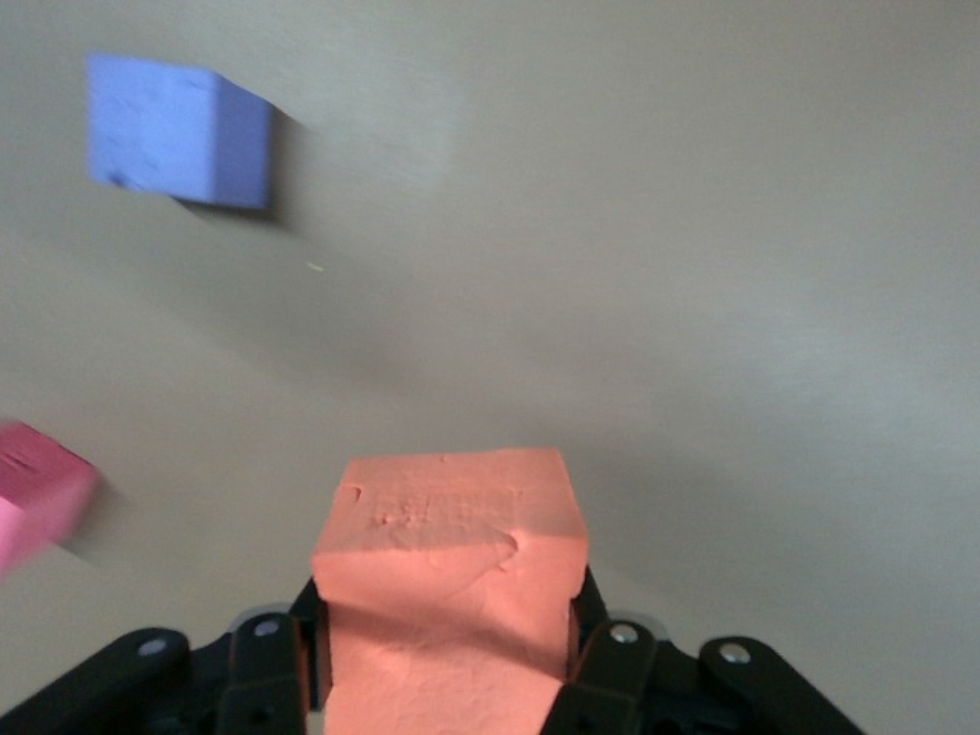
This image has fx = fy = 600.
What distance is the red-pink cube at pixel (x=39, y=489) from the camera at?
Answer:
Somewhere near 13.7 in.
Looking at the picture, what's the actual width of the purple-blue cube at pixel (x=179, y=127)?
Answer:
Best guess: 2.3 in.
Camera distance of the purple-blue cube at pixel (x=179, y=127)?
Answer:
The purple-blue cube at pixel (x=179, y=127) sits about 10.9 in away.
